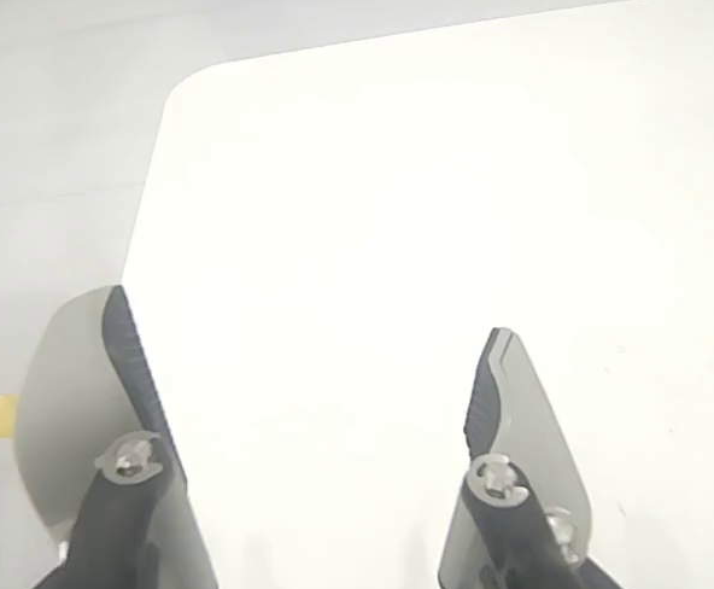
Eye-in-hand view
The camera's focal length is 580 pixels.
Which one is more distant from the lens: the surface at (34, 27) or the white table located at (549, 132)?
surface at (34, 27)

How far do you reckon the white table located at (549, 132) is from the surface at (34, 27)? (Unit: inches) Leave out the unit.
100.8

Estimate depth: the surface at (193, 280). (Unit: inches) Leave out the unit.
15.0

